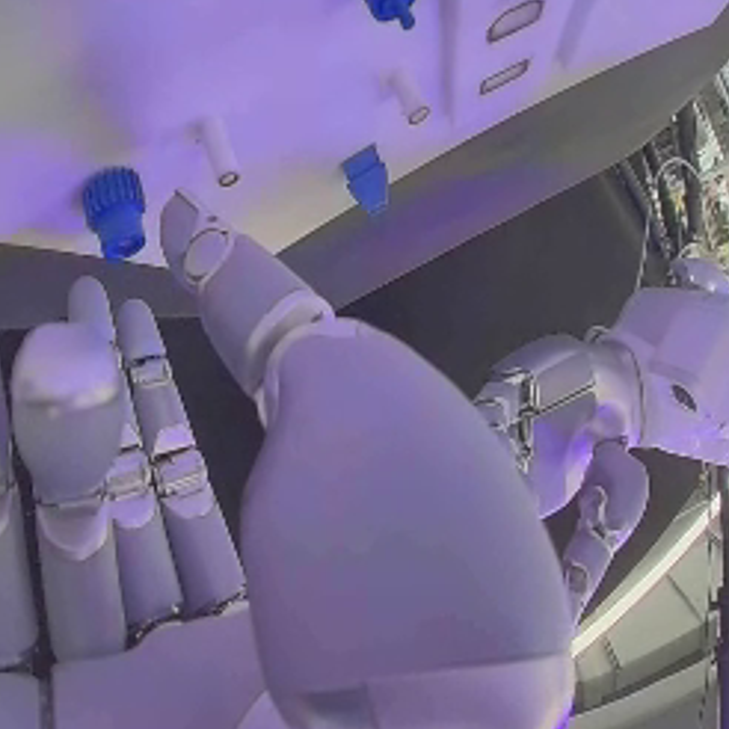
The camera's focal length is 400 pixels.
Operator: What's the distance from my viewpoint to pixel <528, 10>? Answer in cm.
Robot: about 12.9 centimeters
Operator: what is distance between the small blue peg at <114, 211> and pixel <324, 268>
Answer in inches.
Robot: about 11.0 inches
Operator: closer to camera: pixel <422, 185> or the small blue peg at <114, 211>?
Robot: the small blue peg at <114, 211>
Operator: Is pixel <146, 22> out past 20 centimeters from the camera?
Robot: no
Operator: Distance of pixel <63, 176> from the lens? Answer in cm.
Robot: about 9.7 centimeters
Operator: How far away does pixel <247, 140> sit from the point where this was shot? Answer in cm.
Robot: about 14.0 centimeters
